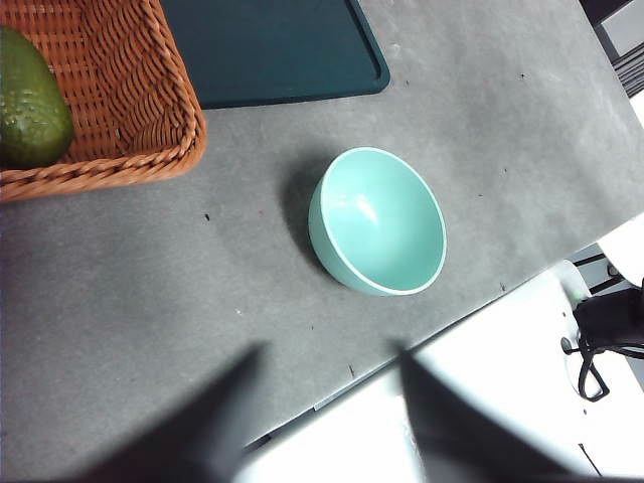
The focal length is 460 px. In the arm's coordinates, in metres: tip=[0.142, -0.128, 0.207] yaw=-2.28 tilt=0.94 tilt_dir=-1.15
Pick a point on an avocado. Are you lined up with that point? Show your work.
Avocado: at (36, 128)
Where the gripper would land, going straight down: (169, 418)
Offset right in the picture ≈ -0.099 m
Offset up in the picture ≈ 0.128 m
Picture right, in the arm's axes = (cos(yaw), sin(yaw)) = (cos(-2.28), sin(-2.28)) = (-0.651, -0.759)
Picture up, in the arm's axes = (-sin(yaw), cos(yaw)) = (0.759, -0.651)
Move = offset right × picture right + offset up × picture up = -0.099 × (-0.651, -0.759) + 0.128 × (0.759, -0.651) = (0.162, -0.008) m
New position = tip + move = (0.142, -0.128) + (0.162, -0.008) = (0.304, -0.136) m
Length of the move = √(0.162² + (-0.008)²) = 0.162 m
Lined up (within 0.02 m)? 0.162 ≥ 0.02, so no
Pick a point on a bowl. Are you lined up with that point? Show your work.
Bowl: at (376, 225)
Where the gripper would land, going straight down: (169, 418)
Offset right in the picture ≈ 0.155 m
Offset up in the picture ≈ 0.167 m
Picture right, in the arm's axes = (cos(yaw), sin(yaw)) = (cos(-2.28), sin(-2.28)) = (-0.651, -0.759)
Picture up, in the arm's axes = (-sin(yaw), cos(yaw)) = (0.759, -0.651)
Move = offset right × picture right + offset up × picture up = 0.155 × (-0.651, -0.759) + 0.167 × (0.759, -0.651) = (0.026, -0.226) m
New position = tip + move = (0.142, -0.128) + (0.026, -0.226) = (0.168, -0.354) m
Length of the move = √(0.026² + (-0.226)²) = 0.227 m
Lined up (within 0.02 m)? 0.227 ≥ 0.02, so no
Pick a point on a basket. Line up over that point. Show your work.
Basket: at (111, 52)
Where the gripper would land, going straight down: (169, 418)
Offset right in the picture ≈ -0.079 m
Offset up in the picture ≈ 0.221 m
Picture right, in the arm's axes = (cos(yaw), sin(yaw)) = (cos(-2.28), sin(-2.28)) = (-0.651, -0.759)
Picture up, in the arm's axes = (-sin(yaw), cos(yaw)) = (0.759, -0.651)
Move = offset right × picture right + offset up × picture up = -0.079 × (-0.651, -0.759) + 0.221 × (0.759, -0.651) = (0.219, -0.084) m
New position = tip + move = (0.142, -0.128) + (0.219, -0.084) = (0.361, -0.212) m
Length of the move = √(0.219² + (-0.084)²) = 0.235 m
Already lined up (within 0.02 m)? 0.235 ≥ 0.02, so no
